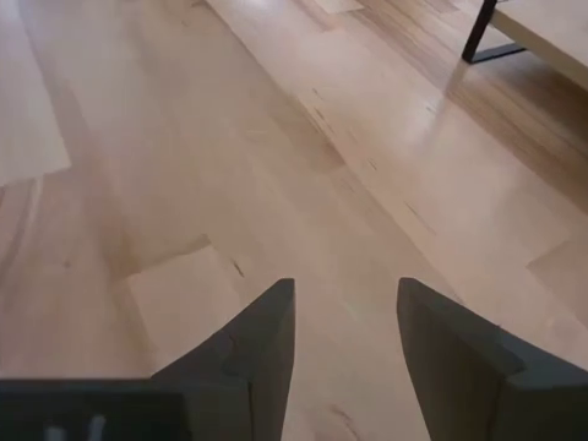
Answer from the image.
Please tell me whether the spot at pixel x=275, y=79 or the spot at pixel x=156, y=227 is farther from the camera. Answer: the spot at pixel x=275, y=79
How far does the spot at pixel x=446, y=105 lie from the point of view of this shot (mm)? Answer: roughly 282 mm
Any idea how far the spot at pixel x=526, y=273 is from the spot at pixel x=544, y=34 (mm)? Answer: roughly 178 mm
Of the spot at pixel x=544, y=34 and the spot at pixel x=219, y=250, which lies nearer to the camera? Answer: the spot at pixel x=219, y=250
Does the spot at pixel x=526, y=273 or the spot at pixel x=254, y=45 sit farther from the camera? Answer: the spot at pixel x=254, y=45
